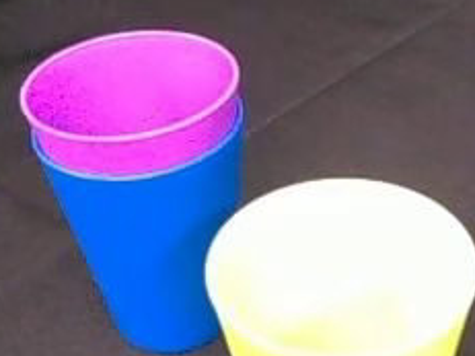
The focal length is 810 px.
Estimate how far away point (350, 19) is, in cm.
47.2
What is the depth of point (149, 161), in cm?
21.9
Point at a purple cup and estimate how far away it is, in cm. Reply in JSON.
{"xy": [130, 101], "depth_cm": 26.9}
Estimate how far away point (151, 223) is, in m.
0.234
